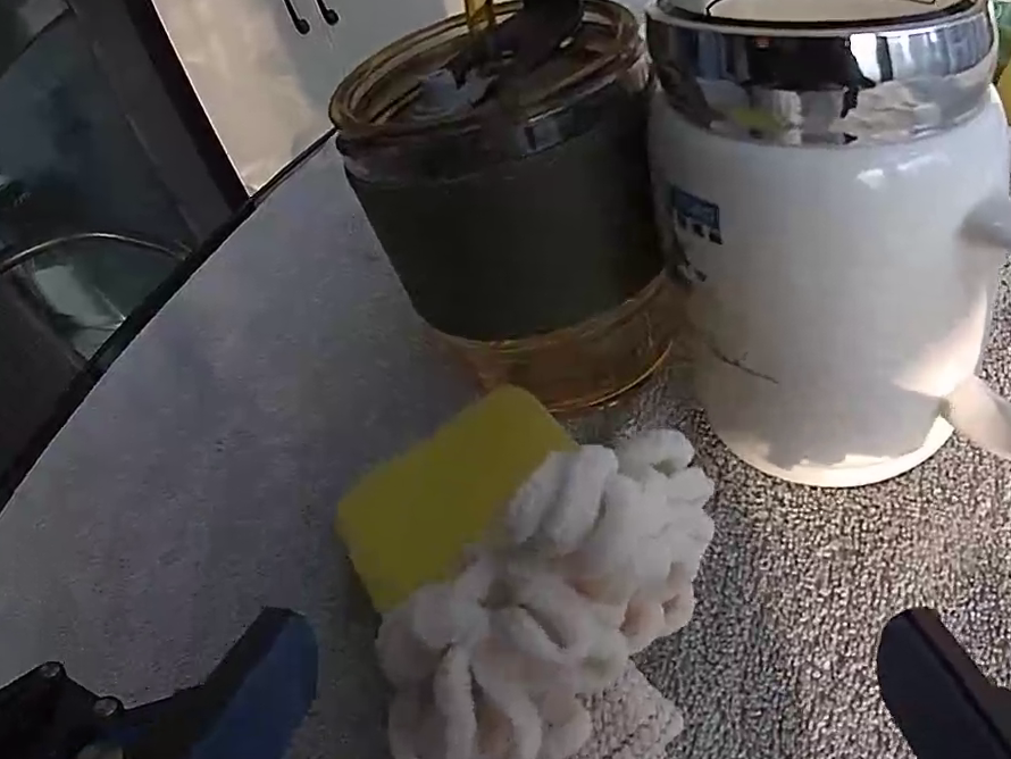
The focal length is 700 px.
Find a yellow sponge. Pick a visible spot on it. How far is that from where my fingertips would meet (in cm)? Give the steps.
Where the fingertips would meet: at (598, 607), depth ~ 12.9 cm
Yellow sponge: at (442, 503), depth ~ 17.3 cm
Ahead = object depth - fingertip depth = 17.3 - 12.9 = 4.4 cm
Right of the fingertips ~ -3.9 cm
Down from the fingertips ~ -1.4 cm
Total distance = sqrt(ahead**2 + right**2 + down**2) = sqrt(4.4**2 + (-3.9)**2 + (-1.4)**2) = 6.0 cm
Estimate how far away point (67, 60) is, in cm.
101.5
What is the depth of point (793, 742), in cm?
13.8
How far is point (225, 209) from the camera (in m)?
1.220
